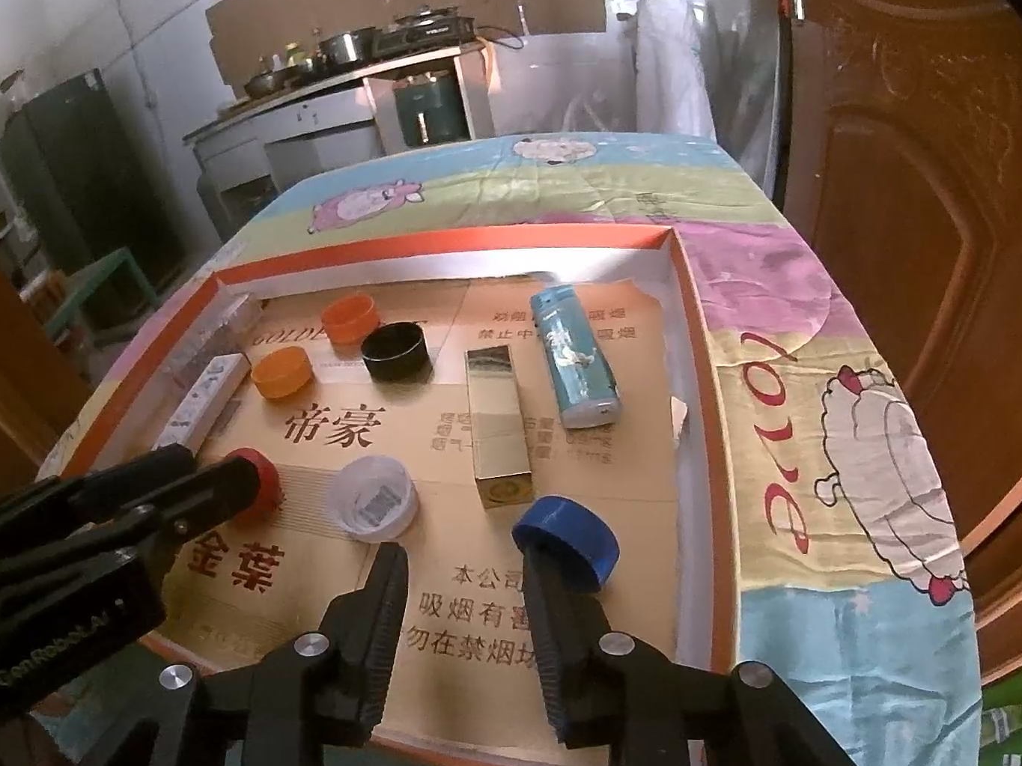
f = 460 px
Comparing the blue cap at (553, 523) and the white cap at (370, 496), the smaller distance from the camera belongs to the blue cap.
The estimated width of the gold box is 1.7 cm.
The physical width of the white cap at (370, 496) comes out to 3.0 cm.
